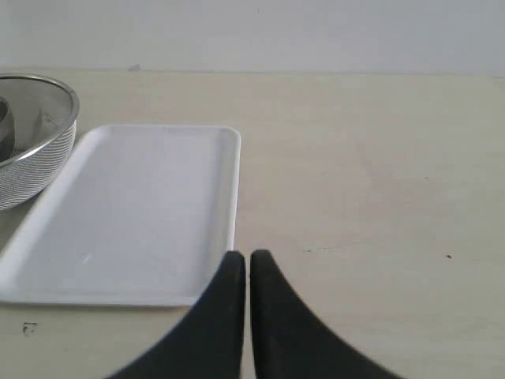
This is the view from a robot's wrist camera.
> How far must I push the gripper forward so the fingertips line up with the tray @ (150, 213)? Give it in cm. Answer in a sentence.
The fingertips would draw level with the tray @ (150, 213) after a forward move of 23.9 centimetres.
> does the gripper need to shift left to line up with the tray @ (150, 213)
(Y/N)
Y
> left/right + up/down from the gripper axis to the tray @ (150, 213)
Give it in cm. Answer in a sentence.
The alignment correction needed for the tray @ (150, 213) in the gripper's frame is 9.5 centimetres to the left and 9.7 centimetres down.
